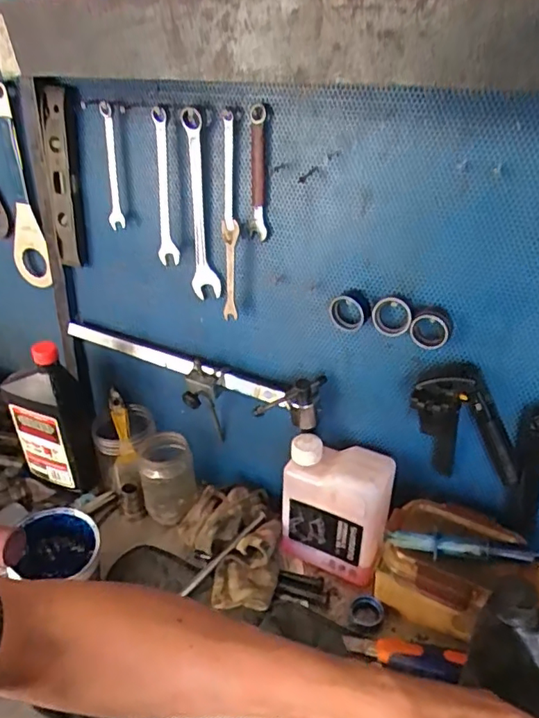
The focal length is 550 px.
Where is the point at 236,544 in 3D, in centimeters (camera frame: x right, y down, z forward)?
(-4.2, 23.6, 70.3)

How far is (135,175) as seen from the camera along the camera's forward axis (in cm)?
66.2

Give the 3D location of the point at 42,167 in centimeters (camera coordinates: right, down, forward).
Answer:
(-28.8, -24.4, 70.3)

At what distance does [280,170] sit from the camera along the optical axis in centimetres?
57.6

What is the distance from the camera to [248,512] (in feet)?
2.429

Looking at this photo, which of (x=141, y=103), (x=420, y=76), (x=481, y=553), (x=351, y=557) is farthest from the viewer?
(x=351, y=557)

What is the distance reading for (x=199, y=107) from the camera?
0.582 metres

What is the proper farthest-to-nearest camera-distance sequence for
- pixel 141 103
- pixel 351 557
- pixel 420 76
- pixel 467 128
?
pixel 351 557, pixel 141 103, pixel 467 128, pixel 420 76

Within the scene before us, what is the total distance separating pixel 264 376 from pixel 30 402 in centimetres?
31.6

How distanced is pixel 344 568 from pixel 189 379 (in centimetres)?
30.4

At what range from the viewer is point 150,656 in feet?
1.163

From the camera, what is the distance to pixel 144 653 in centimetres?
35.3

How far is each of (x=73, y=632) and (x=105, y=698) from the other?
5.4 centimetres

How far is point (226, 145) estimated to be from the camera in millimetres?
592

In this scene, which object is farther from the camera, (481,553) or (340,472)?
(340,472)

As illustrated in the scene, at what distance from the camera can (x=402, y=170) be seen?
1.721 feet

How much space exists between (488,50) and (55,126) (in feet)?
1.851

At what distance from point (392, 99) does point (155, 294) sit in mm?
368

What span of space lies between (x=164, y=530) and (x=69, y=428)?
0.194 meters

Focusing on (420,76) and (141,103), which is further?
(141,103)

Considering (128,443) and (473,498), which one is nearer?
(473,498)

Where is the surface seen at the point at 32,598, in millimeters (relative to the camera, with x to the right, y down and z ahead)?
(-146, 148, 342)

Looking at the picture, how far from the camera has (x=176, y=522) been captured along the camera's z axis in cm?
74.6
